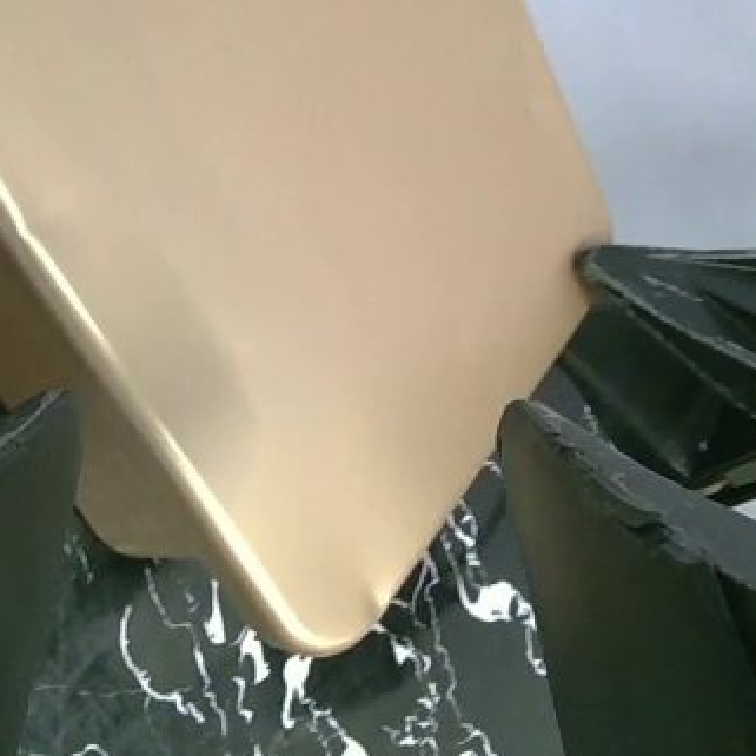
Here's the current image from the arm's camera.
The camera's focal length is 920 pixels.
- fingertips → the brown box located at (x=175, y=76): 8.3cm
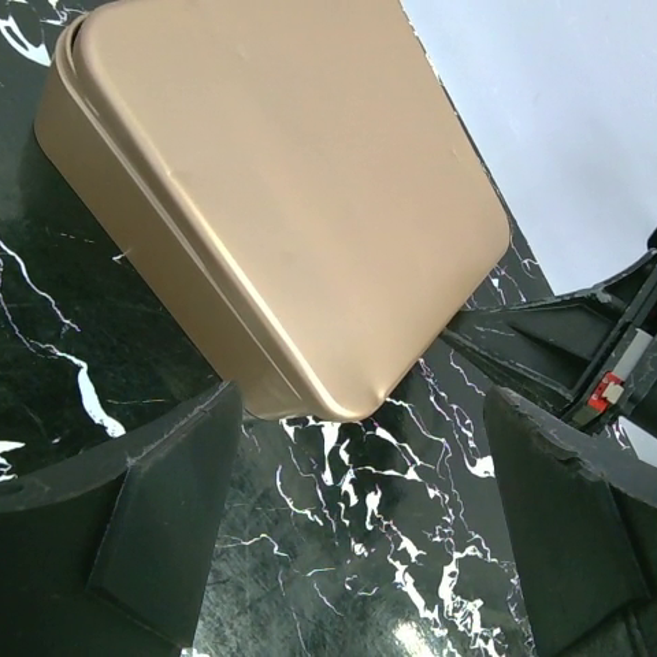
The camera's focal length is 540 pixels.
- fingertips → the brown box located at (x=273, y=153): 12.2cm
